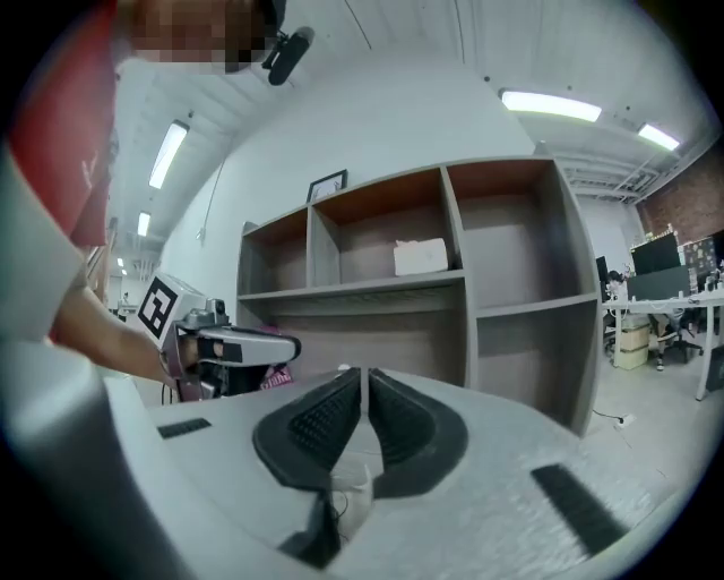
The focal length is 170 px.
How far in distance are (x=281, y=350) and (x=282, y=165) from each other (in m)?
0.908

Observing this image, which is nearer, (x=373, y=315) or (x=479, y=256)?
(x=479, y=256)

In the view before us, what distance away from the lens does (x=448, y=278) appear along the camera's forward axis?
10.20 inches

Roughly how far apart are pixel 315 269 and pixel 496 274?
0.415 metres

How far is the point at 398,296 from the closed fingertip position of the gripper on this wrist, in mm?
310

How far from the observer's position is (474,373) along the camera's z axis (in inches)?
9.00

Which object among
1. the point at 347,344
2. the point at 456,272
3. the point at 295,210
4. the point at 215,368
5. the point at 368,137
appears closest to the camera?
the point at 215,368

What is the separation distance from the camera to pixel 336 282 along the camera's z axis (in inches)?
18.10

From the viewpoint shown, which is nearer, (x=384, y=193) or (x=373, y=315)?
(x=384, y=193)

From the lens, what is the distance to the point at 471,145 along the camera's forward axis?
1.216 ft

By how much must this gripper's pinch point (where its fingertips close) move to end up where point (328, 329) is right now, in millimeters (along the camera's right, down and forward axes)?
(-101, 76, 383)

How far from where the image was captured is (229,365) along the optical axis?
0.430 ft

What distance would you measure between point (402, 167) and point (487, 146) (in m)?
0.267

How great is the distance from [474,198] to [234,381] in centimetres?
57.3

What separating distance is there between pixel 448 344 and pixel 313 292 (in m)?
0.329

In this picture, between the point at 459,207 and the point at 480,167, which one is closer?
the point at 480,167

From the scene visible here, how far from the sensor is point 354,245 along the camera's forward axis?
0.481 m

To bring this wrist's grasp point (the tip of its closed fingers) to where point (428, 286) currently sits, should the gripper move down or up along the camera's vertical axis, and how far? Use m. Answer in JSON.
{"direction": "up", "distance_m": 0.052}

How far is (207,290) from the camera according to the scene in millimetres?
900

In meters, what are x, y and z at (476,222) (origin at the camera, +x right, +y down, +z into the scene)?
(0.270, -0.152, 0.358)

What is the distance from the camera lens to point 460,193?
34.7cm

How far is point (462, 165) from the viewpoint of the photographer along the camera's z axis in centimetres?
26.5

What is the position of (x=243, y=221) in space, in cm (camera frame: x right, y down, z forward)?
(-64.6, -34.0, 76.7)

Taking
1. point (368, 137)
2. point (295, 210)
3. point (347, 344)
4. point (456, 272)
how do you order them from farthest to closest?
point (368, 137), point (347, 344), point (295, 210), point (456, 272)

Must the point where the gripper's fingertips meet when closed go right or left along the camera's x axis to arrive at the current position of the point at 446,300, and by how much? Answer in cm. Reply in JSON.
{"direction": "right", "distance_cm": 19.0}

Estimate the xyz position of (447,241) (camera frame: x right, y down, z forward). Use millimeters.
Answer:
(189, -100, 365)

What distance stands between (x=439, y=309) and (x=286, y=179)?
2.615 ft
